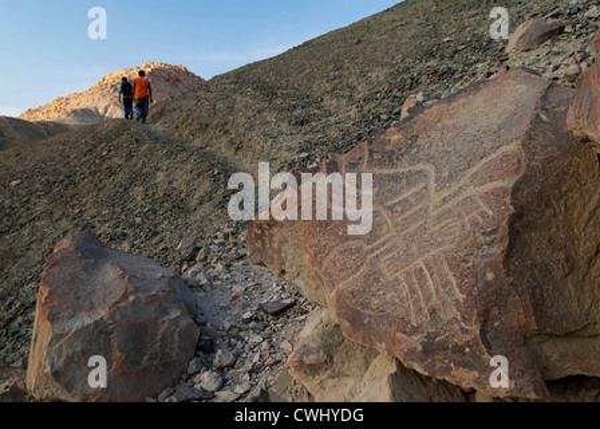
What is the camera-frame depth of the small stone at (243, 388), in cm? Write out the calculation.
Edge pixels: (234, 392), (250, 383)
Physical size across the view ≈ 12.6 cm
Apparent size = √((250 − 234)² + (392 − 383)²) = 18 px
Focal length ≈ 460 px
Distance = focal length × physical size / apparent size = 460 × 12.6 / 18 = 322.0 cm
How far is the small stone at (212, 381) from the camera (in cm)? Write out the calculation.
Edge pixels: (199, 381), (222, 381)
Physical size across the view ≈ 16.1 cm
Apparent size = 222 − 199 = 23 px
Distance = focal length × physical size / apparent size = 460 × 16.1 / 23 = 322.0 cm
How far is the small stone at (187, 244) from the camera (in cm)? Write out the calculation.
Edge pixels: (176, 248), (195, 238)
Physical size across the view ≈ 25.7 cm
Apparent size = √((195 − 176)² + (248 − 238)²) = 21 px
Distance = focal length × physical size / apparent size = 460 × 25.7 / 21 = 563.0 cm
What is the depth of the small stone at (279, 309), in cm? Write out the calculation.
Edge pixels: (258, 308), (295, 304)
Physical size across the view ≈ 31.6 cm
Apparent size = √((295 − 258)² + (308 − 304)²) = 37 px
Distance = focal length × physical size / apparent size = 460 × 31.6 / 37 = 392.9 cm
